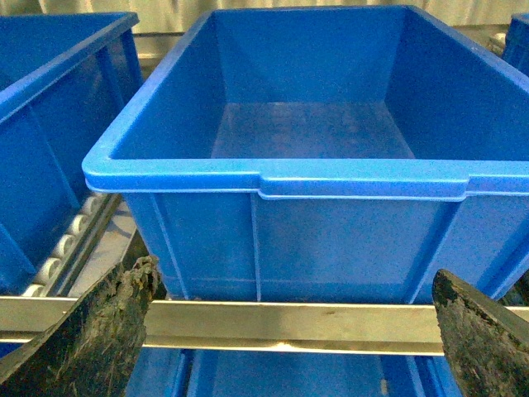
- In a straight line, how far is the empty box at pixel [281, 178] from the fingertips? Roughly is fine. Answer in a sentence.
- The empty box at pixel [281, 178] is 9 centimetres away.
